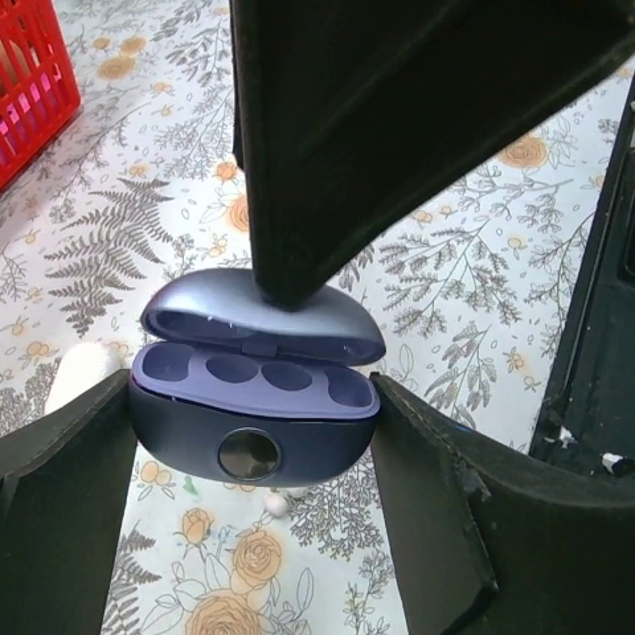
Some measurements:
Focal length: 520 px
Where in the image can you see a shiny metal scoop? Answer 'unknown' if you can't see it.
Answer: unknown
Give the pixel coordinates of the charging case. Answer 'unknown' if you can't see it.
Answer: (250, 442)
